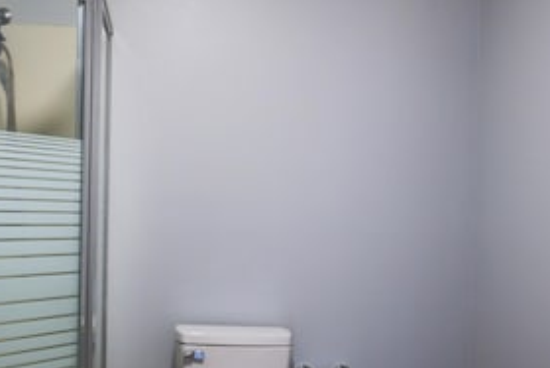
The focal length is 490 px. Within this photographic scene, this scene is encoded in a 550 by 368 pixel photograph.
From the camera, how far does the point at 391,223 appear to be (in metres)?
2.06

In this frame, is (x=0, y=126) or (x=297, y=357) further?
(x=297, y=357)

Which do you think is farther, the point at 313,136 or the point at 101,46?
the point at 313,136

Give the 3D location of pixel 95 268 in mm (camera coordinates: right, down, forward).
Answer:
(-597, 278, 1520)

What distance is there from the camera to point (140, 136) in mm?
1869

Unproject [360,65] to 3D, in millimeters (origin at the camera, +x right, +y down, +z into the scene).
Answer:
(308, -452, 2076)

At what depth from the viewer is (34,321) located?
4.37 feet

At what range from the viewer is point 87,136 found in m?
1.50

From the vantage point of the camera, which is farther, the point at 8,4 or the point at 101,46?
the point at 101,46

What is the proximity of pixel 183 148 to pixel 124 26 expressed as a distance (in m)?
0.52

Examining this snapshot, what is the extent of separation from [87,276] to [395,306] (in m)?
1.22

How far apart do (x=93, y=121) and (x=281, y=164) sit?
0.76 meters

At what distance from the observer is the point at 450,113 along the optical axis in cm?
214

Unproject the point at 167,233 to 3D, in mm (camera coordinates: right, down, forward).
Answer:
(-432, 196, 1873)

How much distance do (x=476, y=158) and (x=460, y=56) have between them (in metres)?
0.41

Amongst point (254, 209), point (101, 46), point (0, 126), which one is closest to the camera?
point (0, 126)

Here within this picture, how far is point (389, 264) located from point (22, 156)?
143cm

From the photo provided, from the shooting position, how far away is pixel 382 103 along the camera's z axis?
6.84ft

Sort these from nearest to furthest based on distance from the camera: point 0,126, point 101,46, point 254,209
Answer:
point 0,126
point 101,46
point 254,209

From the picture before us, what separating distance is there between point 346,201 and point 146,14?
3.50ft

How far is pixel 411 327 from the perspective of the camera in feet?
6.72

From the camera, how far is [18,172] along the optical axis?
1.32 metres

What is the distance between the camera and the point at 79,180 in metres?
1.49
